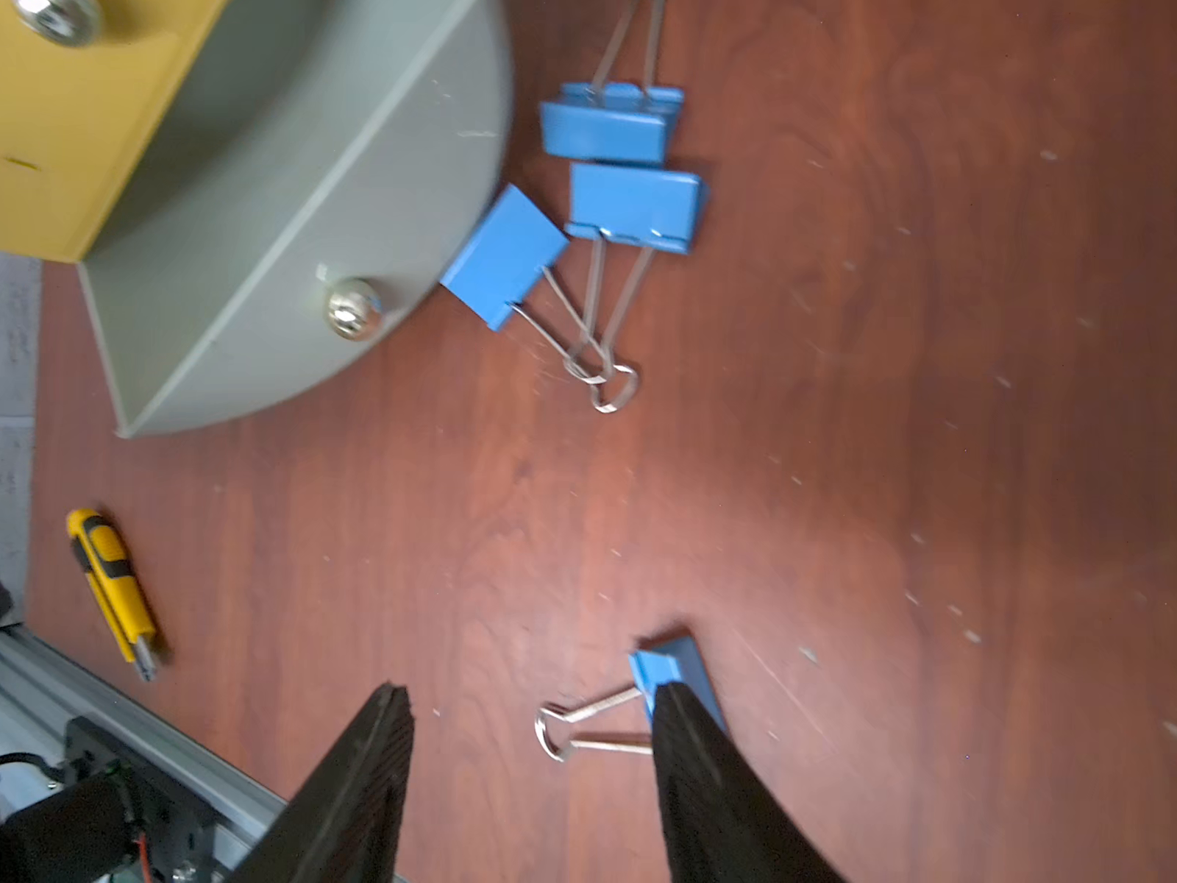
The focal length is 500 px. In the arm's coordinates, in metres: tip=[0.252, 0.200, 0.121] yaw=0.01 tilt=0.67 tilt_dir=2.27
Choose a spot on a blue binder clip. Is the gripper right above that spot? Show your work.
Blue binder clip: at (609, 121)
Going straight down, the gripper lands at: (667, 582)
Gap right in the image ≈ -0.018 m
Gap up in the image ≈ 0.167 m
Image right, in the arm's axes = (cos(yaw), sin(yaw)) = (cos(0.01), sin(0.01)) = (1.000, 0.010)
Image up, in the arm's axes = (-sin(yaw), cos(yaw)) = (-0.010, 1.000)
Move = gap right * image right + gap up * image up = -0.018 * (1.000, 0.010) + 0.167 * (-0.010, 1.000) = (-0.020, 0.167) m
Target = tip + move = (0.252, 0.200) + (-0.020, 0.167) = (0.232, 0.367) m
Length of the move = sqrt((-0.020)^2 + 0.167^2) = 0.168 m
Lined up (within 0.02 m)? 0.168 >= 0.02, so no
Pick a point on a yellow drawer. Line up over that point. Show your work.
Yellow drawer: at (1, 123)
Going straight down, the gripper lands at: (667, 582)
Gap right in the image ≈ -0.205 m
Gap up in the image ≈ 0.153 m
Image right, in the arm's axes = (cos(yaw), sin(yaw)) = (cos(0.01), sin(0.01)) = (1.000, 0.010)
Image up, in the arm's axes = (-sin(yaw), cos(yaw)) = (-0.010, 1.000)
Move = gap right * image right + gap up * image up = -0.205 * (1.000, 0.010) + 0.153 * (-0.010, 1.000) = (-0.207, 0.151) m
Target = tip + move = (0.252, 0.200) + (-0.207, 0.151) = (0.045, 0.351) m
Length of the move = sqrt((-0.207)^2 + 0.151^2) = 0.256 m
Lined up already (within 0.02 m)? 0.256 >= 0.02, so no
